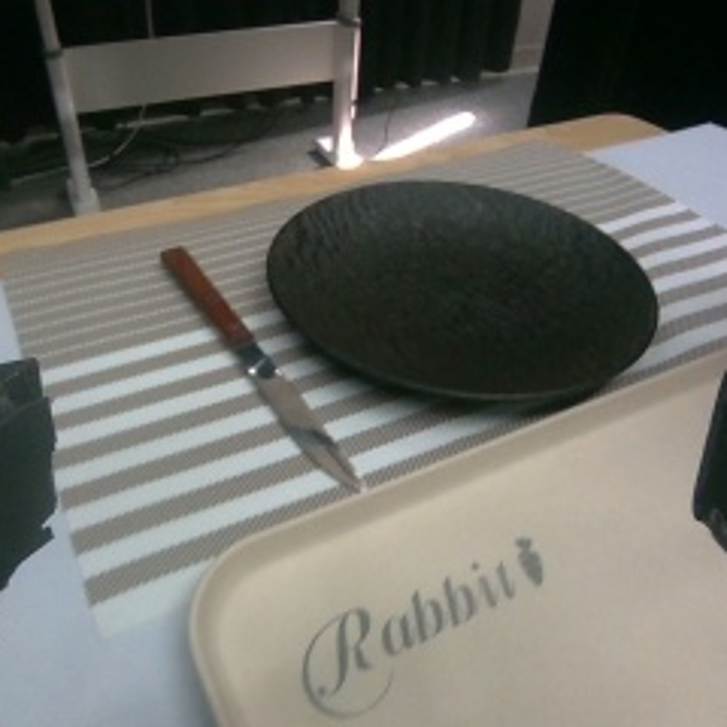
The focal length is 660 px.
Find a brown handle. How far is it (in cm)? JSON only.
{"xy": [180, 265], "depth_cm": 38.4}
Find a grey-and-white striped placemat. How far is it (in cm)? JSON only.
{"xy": [186, 474], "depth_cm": 27.8}
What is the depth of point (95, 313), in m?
0.36
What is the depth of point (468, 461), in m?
0.27
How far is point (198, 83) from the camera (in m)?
1.69
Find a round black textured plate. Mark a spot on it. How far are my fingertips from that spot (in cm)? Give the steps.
Where the fingertips would meet: pixel (368, 408), depth ≈ 11.4 cm
Round black textured plate: pixel (443, 280), depth ≈ 37.8 cm
Ahead = object depth - fingertip depth = 37.8 - 11.4 = 26.4 cm
Right of the fingertips ≈ 6.6 cm
Down from the fingertips ≈ -5.6 cm
Distance = sqrt(ahead^2 + right^2 + down^2) = sqrt(26.4^2 + 6.6^2 + (-5.6)^2) = 27.8 cm
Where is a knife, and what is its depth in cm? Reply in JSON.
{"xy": [277, 392], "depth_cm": 31.2}
